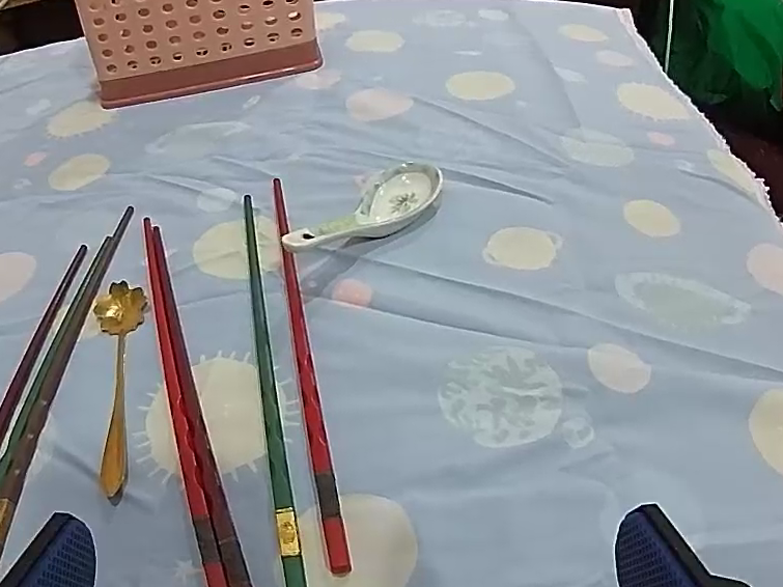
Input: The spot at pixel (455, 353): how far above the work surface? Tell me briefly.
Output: Relative to the work surface, the height of the spot at pixel (455, 353) is 0.0 cm.
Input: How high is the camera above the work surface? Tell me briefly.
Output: The lens's height over the work surface is 21.5 cm.
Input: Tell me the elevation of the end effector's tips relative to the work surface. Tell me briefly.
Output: To bring its tips level with the work surface, the hand must descend 9.5 cm.
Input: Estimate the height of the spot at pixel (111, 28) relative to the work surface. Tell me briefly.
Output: Relative to the work surface, the height of the spot at pixel (111, 28) is 6.5 cm.
